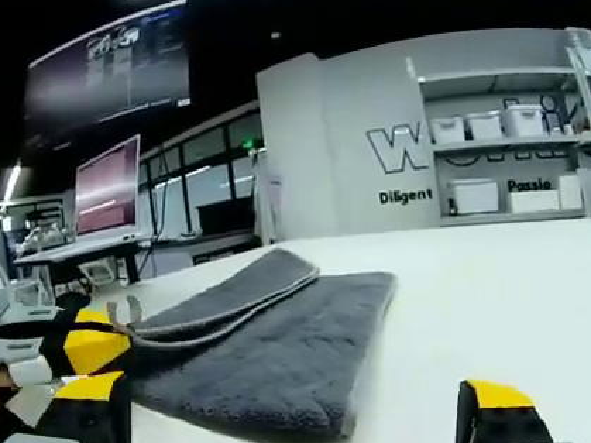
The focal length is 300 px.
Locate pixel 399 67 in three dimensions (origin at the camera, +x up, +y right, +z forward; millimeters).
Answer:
(1624, 1077, 2666)

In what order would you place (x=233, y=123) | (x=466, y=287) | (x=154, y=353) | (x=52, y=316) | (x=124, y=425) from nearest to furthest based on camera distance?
(x=124, y=425), (x=52, y=316), (x=154, y=353), (x=466, y=287), (x=233, y=123)

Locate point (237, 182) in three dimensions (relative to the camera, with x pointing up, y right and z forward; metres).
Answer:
(0.558, -0.816, 4.162)

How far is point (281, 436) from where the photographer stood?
0.135 metres

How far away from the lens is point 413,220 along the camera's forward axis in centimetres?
275.6

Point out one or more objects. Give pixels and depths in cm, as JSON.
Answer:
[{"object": "towel", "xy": [271, 346], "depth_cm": 23.1}]

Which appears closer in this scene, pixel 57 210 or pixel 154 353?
pixel 154 353

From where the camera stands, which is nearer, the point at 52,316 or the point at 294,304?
the point at 52,316

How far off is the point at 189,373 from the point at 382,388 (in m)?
0.142

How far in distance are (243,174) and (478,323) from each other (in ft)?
13.267

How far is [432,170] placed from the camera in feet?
6.695

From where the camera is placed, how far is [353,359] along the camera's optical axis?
0.624 feet

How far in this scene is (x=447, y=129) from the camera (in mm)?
2097

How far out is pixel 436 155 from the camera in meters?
2.545

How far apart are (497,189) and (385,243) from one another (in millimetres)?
1833

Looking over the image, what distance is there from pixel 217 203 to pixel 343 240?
2.549 meters

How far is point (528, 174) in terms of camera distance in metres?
2.148

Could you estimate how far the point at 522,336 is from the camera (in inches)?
7.20
